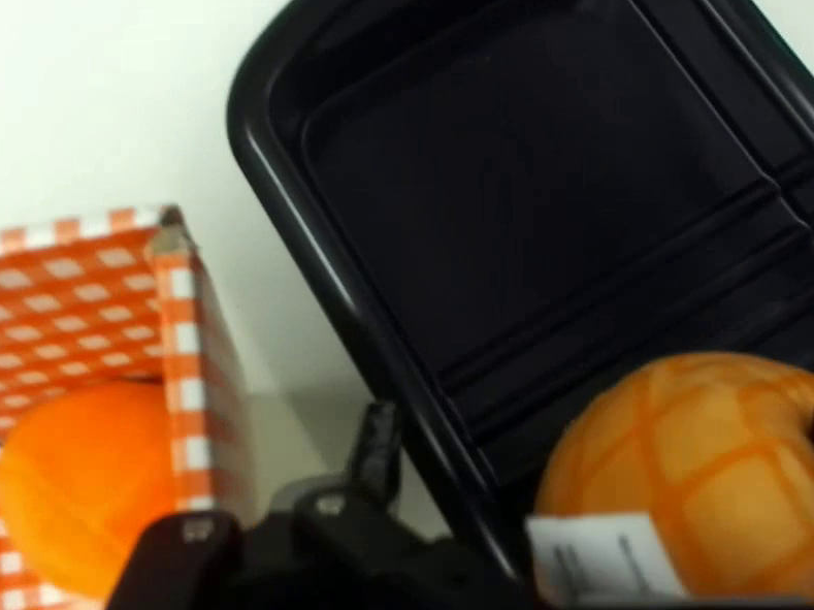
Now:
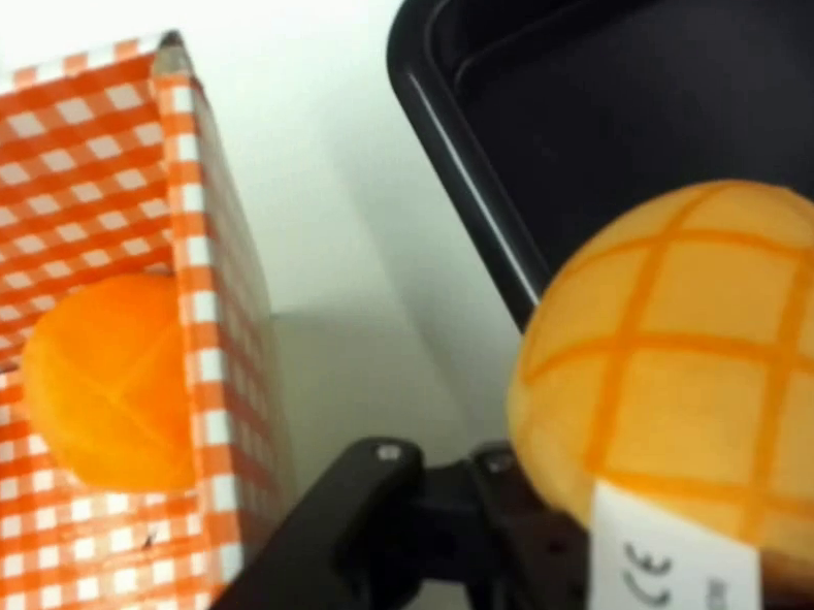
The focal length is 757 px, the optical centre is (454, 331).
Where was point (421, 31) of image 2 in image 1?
[258, 98]
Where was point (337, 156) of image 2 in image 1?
[192, 216]
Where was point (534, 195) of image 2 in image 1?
[388, 248]
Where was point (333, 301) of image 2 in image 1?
hidden
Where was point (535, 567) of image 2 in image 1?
on the gripper
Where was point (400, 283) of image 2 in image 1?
[266, 343]
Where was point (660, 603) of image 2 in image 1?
moved
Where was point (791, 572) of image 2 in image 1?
moved
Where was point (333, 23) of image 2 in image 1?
[175, 75]
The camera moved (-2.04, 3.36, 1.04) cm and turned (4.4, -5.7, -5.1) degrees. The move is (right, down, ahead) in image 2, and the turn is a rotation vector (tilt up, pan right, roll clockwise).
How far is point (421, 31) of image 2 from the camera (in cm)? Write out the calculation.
Match in image 1: (258, 98)
Lens distortion: small
Corrected for the turn = (258, 98) rotated by (-4.4, 5.7, 5.1) degrees = (358, 152)
Disparity in y = 152 − 31 = 121 px
Pixels from centre = 152 − 331 = -179 px
Depth = (focal length × move down − pixels from centre × move ahead) ÷ disparity = (757 × 3.36 − (-179) × 1.04) ÷ 121 = (2543.52 − (-186.16)) ÷ 121 = 2729.68 ÷ 121 = 22.6 cm
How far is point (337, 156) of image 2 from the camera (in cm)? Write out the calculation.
Match in image 1: (192, 216)
Lens distortion: small
Corrected for the turn = (192, 216) rotated by (-4.4, 5.7, 5.1) degrees = (284, 259)
Disparity in y = 259 − 156 = 103 px
Pixels from centre = 259 − 331 = -72 px
Depth = (focal length × move down − pixels from centre × move ahead) ÷ disparity = (757 × 3.36 − (-72) × 1.04) ÷ 103 = (2543.52 − (-74.88)) ÷ 103 = 2618.4 ÷ 103 = 25.4 cm
